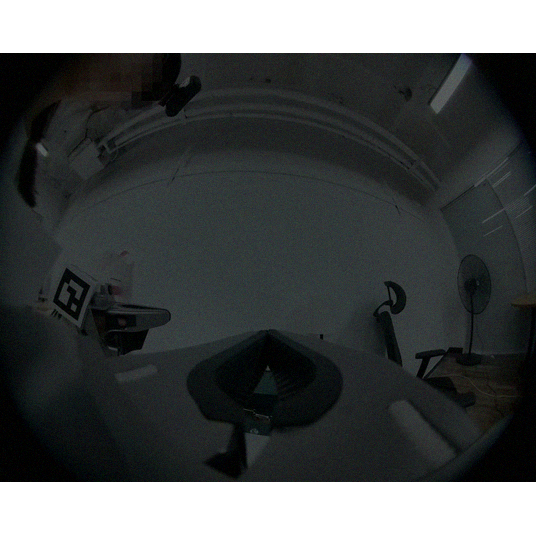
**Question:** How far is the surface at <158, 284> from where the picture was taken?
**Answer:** About 65.1 centimeters

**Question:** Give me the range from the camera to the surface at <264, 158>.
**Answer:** About 111.1 centimeters

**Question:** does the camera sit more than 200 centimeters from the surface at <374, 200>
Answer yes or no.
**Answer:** No

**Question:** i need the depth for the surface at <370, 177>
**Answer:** About 123.2 centimeters

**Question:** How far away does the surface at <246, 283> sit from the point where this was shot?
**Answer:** About 70.3 centimeters

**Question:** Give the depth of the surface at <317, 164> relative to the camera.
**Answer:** About 115.7 centimeters

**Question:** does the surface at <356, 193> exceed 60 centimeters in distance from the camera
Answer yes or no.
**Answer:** Yes

